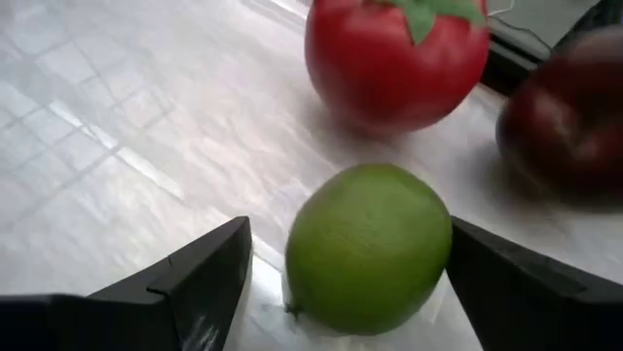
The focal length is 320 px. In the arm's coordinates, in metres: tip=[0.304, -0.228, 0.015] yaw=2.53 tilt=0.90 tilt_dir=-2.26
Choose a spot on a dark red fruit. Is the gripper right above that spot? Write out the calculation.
Dark red fruit: at (569, 127)
Going straight down, the gripper lands at: (345, 232)
Offset right in the picture: about 0.074 m
Offset up in the picture: about 0.030 m
Picture right, in the arm's axes = (cos(yaw), sin(yaw)) = (cos(2.53), sin(2.53)) = (-0.819, 0.574)
Picture up, in the arm's axes = (-sin(yaw), cos(yaw)) = (-0.574, -0.819)
Move = offset right * picture right + offset up * picture up = 0.074 * (-0.819, 0.574) + 0.030 * (-0.574, -0.819) = (-0.078, 0.018) m
Goal = tip + move = (0.304, -0.228) + (-0.078, 0.018) = (0.226, -0.210) m
Distance to move = sqrt((-0.078)^2 + 0.018^2) = 0.080 m
Lined up (within 0.02 m)? 0.080 >= 0.02, so no
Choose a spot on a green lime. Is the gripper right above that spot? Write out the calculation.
Green lime: at (368, 249)
Going straight down, the gripper lands at: (345, 232)
Offset right in the picture: about 0.002 m
Offset up in the picture: about -0.012 m
Picture right, in the arm's axes = (cos(yaw), sin(yaw)) = (cos(2.53), sin(2.53)) = (-0.819, 0.574)
Picture up, in the arm's axes = (-sin(yaw), cos(yaw)) = (-0.574, -0.819)
Move = offset right * picture right + offset up * picture up = 0.002 * (-0.819, 0.574) + (-0.012) * (-0.574, -0.819) = (0.005, 0.011) m
Goal = tip + move = (0.304, -0.228) + (0.005, 0.011) = (0.309, -0.217) m
Distance to move = sqrt(0.005^2 + 0.011^2) = 0.012 m
Lined up (within 0.02 m)? 0.012 < 0.02, so yes
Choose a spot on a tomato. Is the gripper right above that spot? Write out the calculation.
Tomato: at (394, 58)
Going straight down, the gripper lands at: (345, 232)
Offset right in the picture: about 0.012 m
Offset up in the picture: about 0.049 m
Picture right, in the arm's axes = (cos(yaw), sin(yaw)) = (cos(2.53), sin(2.53)) = (-0.819, 0.574)
Picture up, in the arm's axes = (-sin(yaw), cos(yaw)) = (-0.574, -0.819)
Move = offset right * picture right + offset up * picture up = 0.012 * (-0.819, 0.574) + 0.049 * (-0.574, -0.819) = (-0.038, -0.033) m
Goal = tip + move = (0.304, -0.228) + (-0.038, -0.033) = (0.266, -0.261) m
Distance to move = sqrt((-0.038)^2 + (-0.033)^2) = 0.050 m
Lined up (within 0.02 m)? 0.050 >= 0.02, so no
